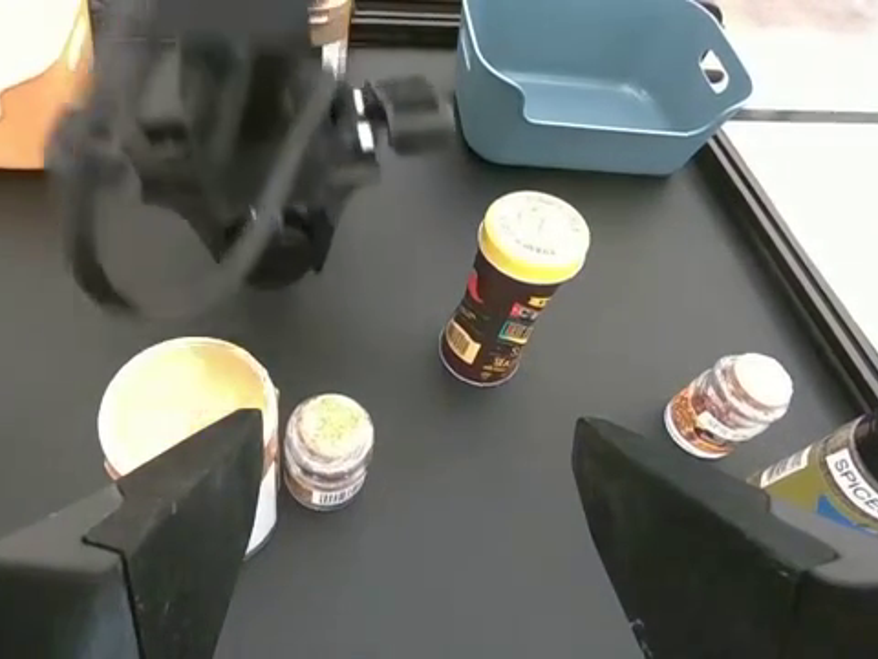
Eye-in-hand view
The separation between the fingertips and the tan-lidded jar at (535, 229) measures 18.4 cm.
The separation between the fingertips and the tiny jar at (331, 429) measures 15.0 cm.
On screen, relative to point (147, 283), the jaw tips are lower.
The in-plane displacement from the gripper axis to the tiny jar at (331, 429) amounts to 2.6 cm to the left and 7.3 cm down.
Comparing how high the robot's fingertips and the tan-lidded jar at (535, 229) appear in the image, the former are lower.
